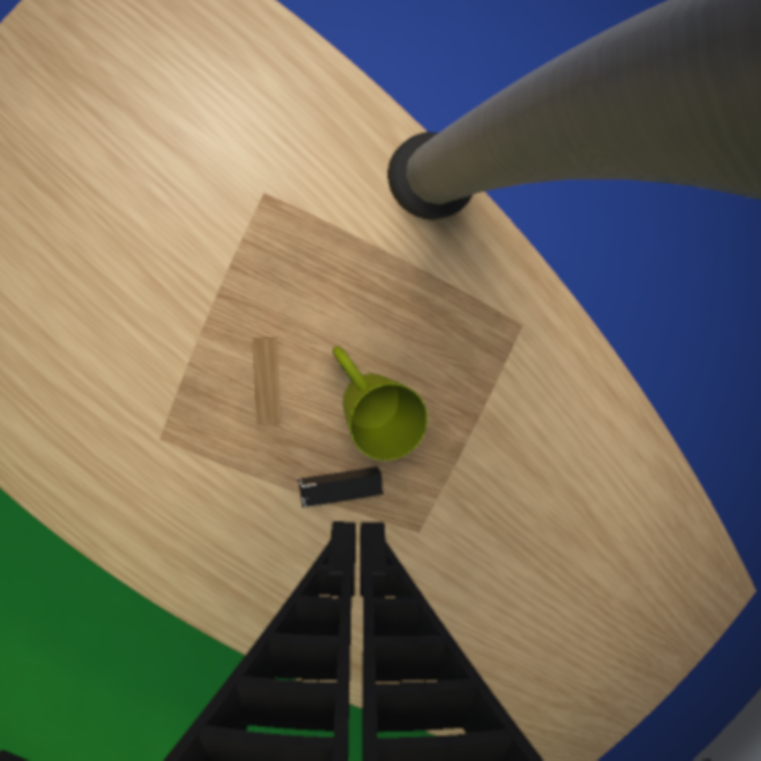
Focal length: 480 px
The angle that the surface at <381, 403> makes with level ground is 0 deg.
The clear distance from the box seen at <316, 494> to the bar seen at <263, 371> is 6.5 cm.
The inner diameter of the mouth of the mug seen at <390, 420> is 7.0 cm.
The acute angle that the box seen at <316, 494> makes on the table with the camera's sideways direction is 4 deg.
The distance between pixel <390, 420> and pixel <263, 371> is 14.1 cm.
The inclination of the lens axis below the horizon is 71 deg.
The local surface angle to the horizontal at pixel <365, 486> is 1 deg.
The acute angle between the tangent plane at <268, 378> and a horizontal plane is 0 deg.
